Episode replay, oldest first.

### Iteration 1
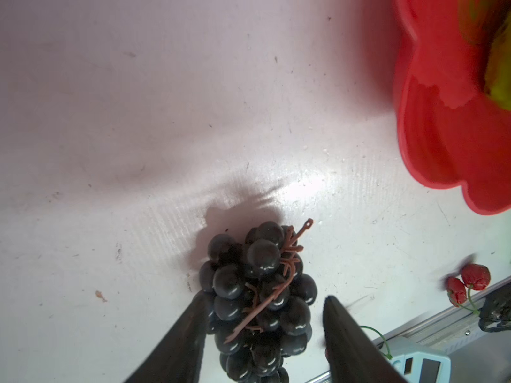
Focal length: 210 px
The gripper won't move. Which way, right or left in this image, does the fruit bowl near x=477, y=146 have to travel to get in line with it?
left
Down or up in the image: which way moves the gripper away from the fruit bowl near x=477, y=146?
down
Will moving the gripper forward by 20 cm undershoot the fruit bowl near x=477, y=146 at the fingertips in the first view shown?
no

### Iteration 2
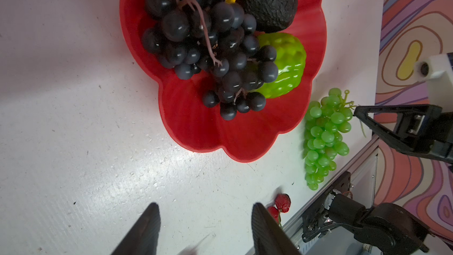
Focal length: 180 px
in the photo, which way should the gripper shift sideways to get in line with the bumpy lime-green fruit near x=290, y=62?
right
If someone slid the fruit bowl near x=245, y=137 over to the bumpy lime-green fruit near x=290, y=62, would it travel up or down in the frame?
up
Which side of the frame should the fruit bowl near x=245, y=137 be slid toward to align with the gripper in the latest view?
left
